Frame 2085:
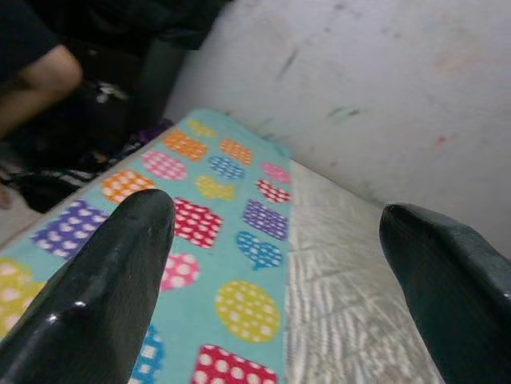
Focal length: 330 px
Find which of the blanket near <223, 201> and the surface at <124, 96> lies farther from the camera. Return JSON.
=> {"answer": "surface at <124, 96>"}
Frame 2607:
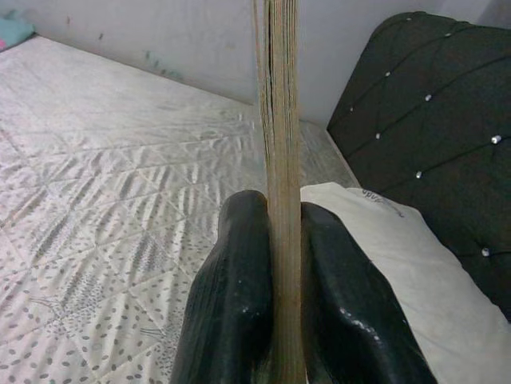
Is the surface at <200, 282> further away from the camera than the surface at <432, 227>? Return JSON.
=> {"answer": false}
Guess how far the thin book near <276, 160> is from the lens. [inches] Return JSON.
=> {"answer_in": 3.2}
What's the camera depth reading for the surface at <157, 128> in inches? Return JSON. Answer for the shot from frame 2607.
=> {"answer_in": 37.3}
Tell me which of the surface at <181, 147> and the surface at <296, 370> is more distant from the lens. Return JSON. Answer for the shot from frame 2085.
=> {"answer": "surface at <181, 147>"}
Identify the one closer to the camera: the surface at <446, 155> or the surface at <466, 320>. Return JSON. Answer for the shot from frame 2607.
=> {"answer": "surface at <466, 320>"}
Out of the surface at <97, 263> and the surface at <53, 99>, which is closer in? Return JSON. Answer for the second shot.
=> {"answer": "surface at <97, 263>"}
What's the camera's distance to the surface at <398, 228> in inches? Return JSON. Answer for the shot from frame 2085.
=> {"answer_in": 3.6}
